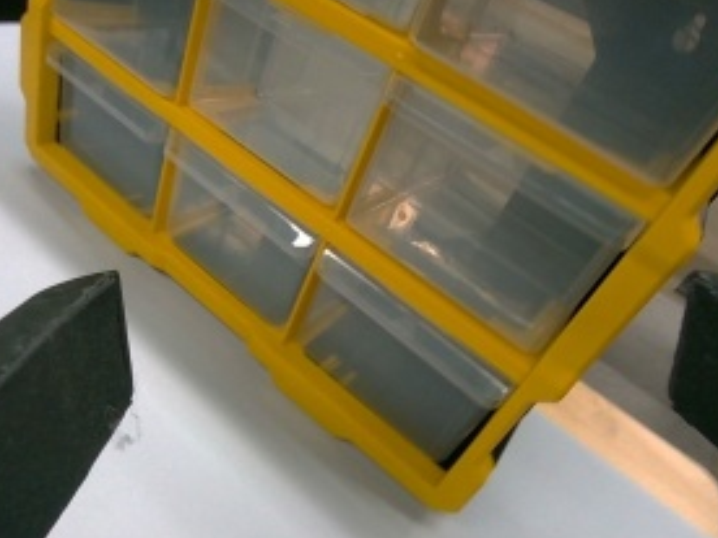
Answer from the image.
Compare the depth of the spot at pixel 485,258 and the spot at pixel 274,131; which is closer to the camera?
the spot at pixel 485,258

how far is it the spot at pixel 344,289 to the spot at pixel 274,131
roughly 3.6 inches

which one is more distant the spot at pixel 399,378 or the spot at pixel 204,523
the spot at pixel 399,378

